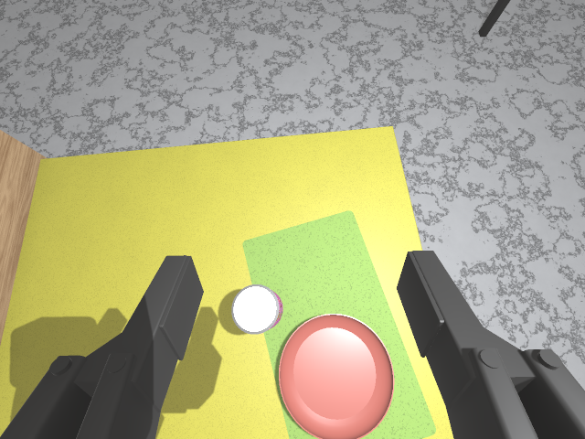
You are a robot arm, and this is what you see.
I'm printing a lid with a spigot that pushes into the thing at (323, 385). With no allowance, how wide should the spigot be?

191 millimeters

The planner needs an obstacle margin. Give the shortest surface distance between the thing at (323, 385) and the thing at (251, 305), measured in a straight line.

32 millimeters

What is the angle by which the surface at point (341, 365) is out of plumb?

90°

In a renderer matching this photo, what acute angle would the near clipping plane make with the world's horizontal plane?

18°

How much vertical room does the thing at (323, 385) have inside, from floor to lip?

22 millimeters

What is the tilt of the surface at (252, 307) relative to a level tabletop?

0°

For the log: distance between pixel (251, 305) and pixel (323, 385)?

203 millimeters

